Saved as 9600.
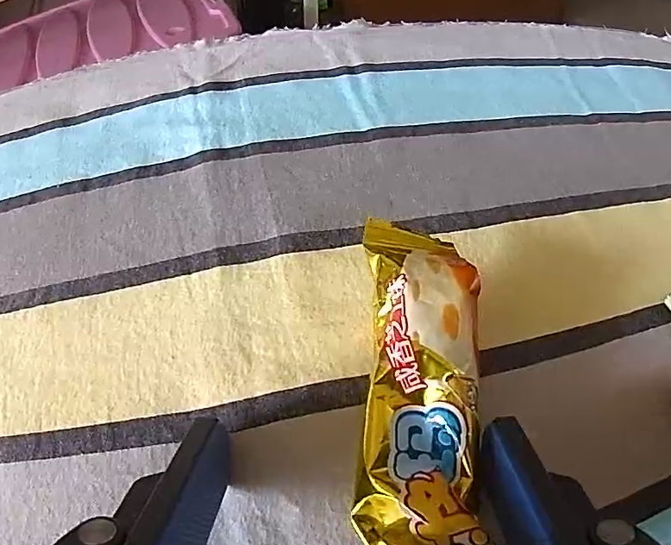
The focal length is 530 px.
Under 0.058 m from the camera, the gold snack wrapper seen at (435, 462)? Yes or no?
No
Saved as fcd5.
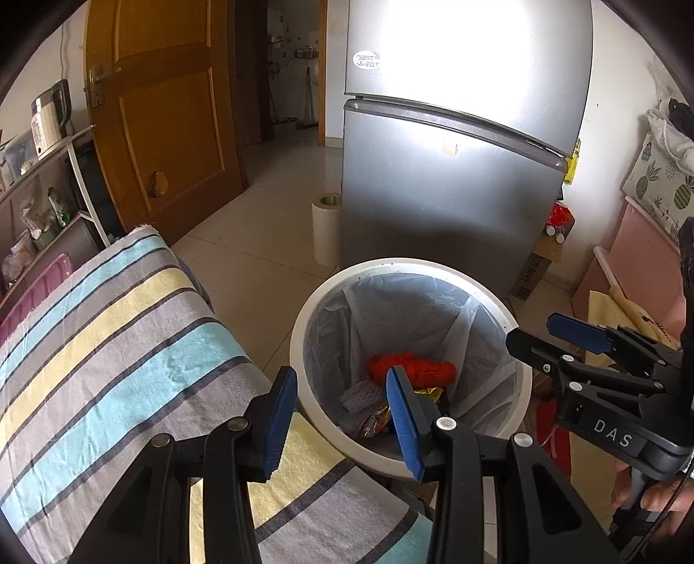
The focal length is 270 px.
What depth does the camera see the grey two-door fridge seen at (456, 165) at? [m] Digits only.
0.437
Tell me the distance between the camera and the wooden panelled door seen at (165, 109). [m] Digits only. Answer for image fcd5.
0.717
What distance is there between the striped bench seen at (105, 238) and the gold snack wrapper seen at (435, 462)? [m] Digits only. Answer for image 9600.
0.126
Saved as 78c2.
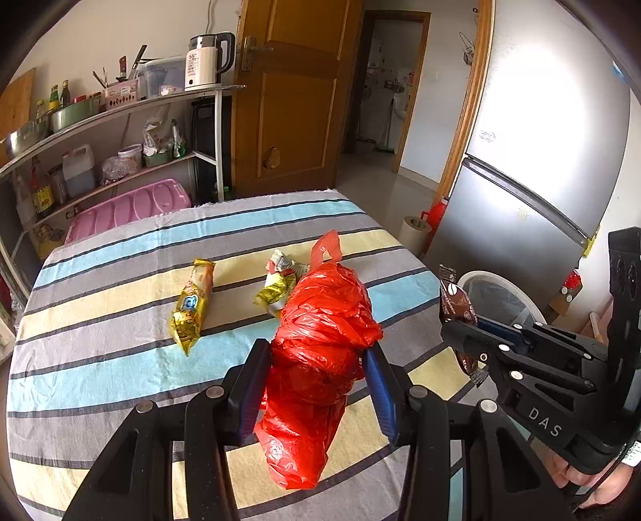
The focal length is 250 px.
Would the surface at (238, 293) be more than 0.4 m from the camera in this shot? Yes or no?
No
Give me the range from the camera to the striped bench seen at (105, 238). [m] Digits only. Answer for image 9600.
0.165
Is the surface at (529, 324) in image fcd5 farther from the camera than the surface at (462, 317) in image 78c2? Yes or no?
Yes
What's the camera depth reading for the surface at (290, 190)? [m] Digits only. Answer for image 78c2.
1.399
